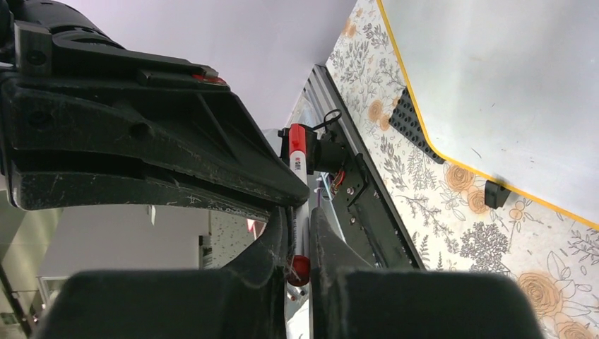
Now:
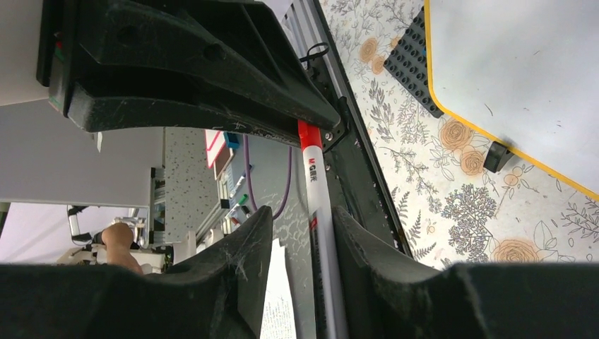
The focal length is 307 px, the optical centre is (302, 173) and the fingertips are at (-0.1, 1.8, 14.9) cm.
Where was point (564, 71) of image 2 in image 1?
[518, 118]
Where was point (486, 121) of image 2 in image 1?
[477, 163]
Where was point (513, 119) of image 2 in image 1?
[497, 159]
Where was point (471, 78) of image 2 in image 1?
[454, 128]
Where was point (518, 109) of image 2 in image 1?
[497, 151]
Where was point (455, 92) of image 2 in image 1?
[447, 141]
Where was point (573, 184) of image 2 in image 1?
[567, 214]
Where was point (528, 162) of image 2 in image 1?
[522, 196]
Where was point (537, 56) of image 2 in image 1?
[494, 108]
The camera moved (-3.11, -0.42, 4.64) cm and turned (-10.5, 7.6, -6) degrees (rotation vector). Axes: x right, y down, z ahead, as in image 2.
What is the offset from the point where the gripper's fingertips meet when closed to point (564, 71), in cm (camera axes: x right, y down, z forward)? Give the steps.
Same point in image 1: (518, 118)
Lens distortion: small
Without the rotation = (518, 118) rotated by (10.5, -7.6, 6) degrees = (477, 85)
Parallax in x = 477 − 564 = -87 px
Pixels from centre = 477 − 302 = 175 px
Depth = (focal length × move right − pixels from centre × move ahead) ÷ parallax = (307 × (-3.11) − 175 × 4.64) ÷ (-87) = (-954.77 − 812) ÷ (-87) = -1766.77 ÷ (-87) = 20.3 cm
Right of the camera ≈ 17.6 cm
Down from the camera ≈ -6.8 cm
Offset = (right, down, depth) − fingertips = (17.6, -6.8, 20.3) − (-0.1, 1.8, 14.9) = (17.7, -8.6, 5.4) cm
Between the fingers? no
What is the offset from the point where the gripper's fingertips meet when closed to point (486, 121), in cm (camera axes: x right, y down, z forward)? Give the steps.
Same point in image 1: (477, 163)
Lens distortion: small
Without the rotation = (477, 163) rotated by (10.5, -7.6, 6) degrees = (432, 124)
Parallax in x = 432 − 486 = -54 px
Pixels from centre = 432 − 302 = 130 px
Depth = (focal length × move right − pixels from centre × move ahead) ÷ parallax = (307 × (-3.11) − 130 × 4.64) ÷ (-54) = (-954.77 − 603.2) ÷ (-54) = -1557.97 ÷ (-54) = 28.9 cm
Right of the camera ≈ 17.5 cm
Down from the camera ≈ -4.9 cm
Offset = (right, down, depth) − fingertips = (17.5, -4.9, 28.9) − (-0.1, 1.8, 14.9) = (17.6, -6.7, 14.0) cm
Between the fingers? no
